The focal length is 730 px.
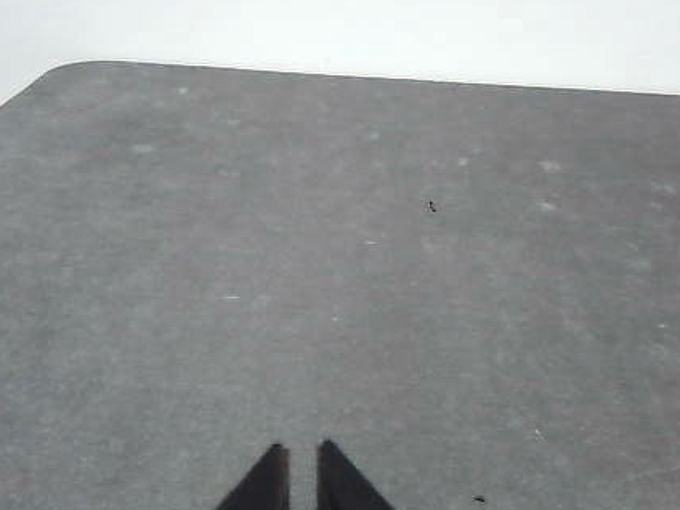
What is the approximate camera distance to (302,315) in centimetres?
37.0

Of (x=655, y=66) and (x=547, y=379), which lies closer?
(x=547, y=379)

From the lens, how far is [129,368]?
1.062ft

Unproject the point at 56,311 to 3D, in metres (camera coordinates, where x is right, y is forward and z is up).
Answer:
(-0.142, 0.358, -0.029)

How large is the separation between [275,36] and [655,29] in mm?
352

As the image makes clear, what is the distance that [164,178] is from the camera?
19.69 inches

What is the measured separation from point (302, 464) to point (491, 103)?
477 mm

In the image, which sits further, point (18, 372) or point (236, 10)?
point (236, 10)

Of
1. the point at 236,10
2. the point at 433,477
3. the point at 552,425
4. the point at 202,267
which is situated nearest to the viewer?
the point at 433,477

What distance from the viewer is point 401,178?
522 millimetres

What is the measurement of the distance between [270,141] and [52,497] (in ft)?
1.19

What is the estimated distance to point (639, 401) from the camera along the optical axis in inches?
12.94

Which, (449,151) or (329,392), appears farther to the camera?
(449,151)

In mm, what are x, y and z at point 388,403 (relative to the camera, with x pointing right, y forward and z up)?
(21, 315, -65)

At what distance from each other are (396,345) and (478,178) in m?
0.22

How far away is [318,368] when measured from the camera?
333 mm

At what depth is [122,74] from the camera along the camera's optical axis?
698 mm

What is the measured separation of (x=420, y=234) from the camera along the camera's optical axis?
0.45 m

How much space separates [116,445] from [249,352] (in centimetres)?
7.9

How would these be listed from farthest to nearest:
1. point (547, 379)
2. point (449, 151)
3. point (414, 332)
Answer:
point (449, 151) → point (414, 332) → point (547, 379)

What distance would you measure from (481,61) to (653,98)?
163 mm

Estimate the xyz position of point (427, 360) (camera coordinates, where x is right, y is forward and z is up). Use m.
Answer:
(0.041, 0.344, -0.050)

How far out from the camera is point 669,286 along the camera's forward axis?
41.6cm
